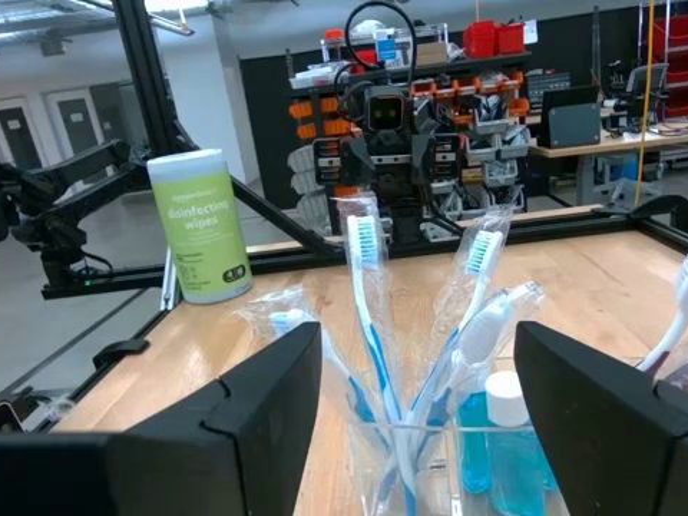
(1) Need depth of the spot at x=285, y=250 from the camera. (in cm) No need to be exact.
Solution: 81
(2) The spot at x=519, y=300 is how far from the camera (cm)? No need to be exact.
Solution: 18
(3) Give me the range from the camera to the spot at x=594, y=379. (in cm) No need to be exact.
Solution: 7
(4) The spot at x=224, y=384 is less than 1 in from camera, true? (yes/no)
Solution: no
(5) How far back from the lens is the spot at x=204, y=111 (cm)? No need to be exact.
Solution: 530
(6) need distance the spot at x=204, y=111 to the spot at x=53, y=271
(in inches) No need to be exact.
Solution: 193
